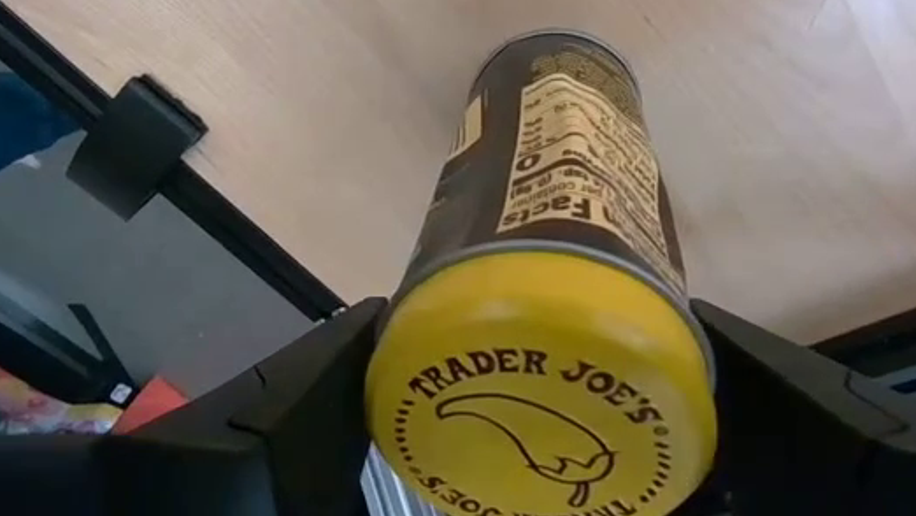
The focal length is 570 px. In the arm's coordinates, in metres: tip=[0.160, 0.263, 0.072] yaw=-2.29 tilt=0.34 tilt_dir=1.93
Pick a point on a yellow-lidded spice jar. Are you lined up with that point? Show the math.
Yellow-lidded spice jar: pixel (555, 181)
Spot straight below the gripper: (531, 316)
Offset right in the image ≈ 0.001 m
Offset up in the image ≈ 0.033 m
Image right, in the arm's axes = (cos(yaw), sin(yaw)) = (cos(-2.29), sin(-2.29)) = (-0.659, -0.752)
Image up, in the arm's axes = (-sin(yaw), cos(yaw)) = (0.752, -0.659)
Move = offset right × image right + offset up × image up = 0.001 × (-0.659, -0.752) + 0.033 × (0.752, -0.659) = (0.024, -0.022) m
Goal = tip + move = (0.160, 0.263) + (0.024, -0.022) = (0.184, 0.241) m
Distance to move = √(0.024² + (-0.022)²) = 0.033 m
Lined up (within 0.02 m)? 0.033 ≥ 0.02, so no
